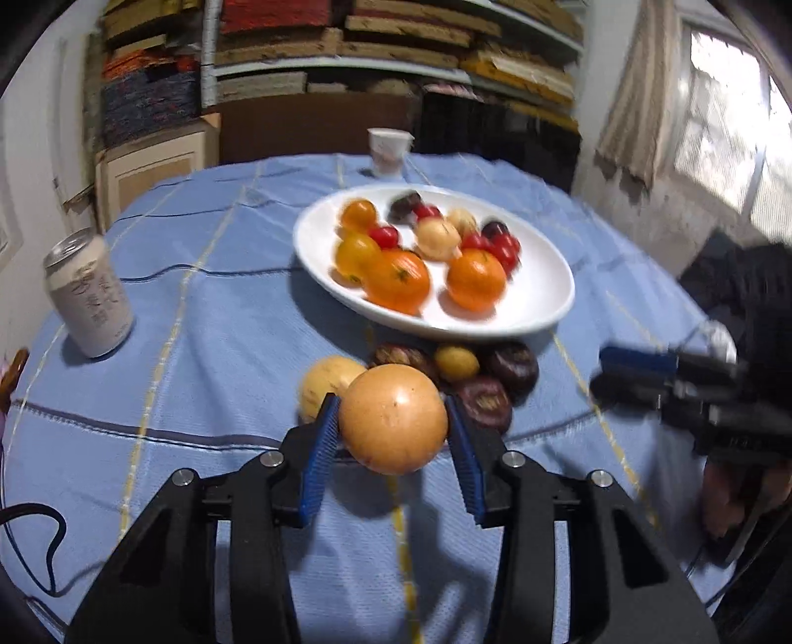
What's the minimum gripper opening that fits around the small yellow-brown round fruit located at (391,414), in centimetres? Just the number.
3.9
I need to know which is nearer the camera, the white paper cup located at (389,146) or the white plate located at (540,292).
white plate
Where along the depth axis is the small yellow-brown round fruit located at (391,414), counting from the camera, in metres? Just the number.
0.102
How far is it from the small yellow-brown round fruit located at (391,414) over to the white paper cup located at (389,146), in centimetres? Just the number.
47.0
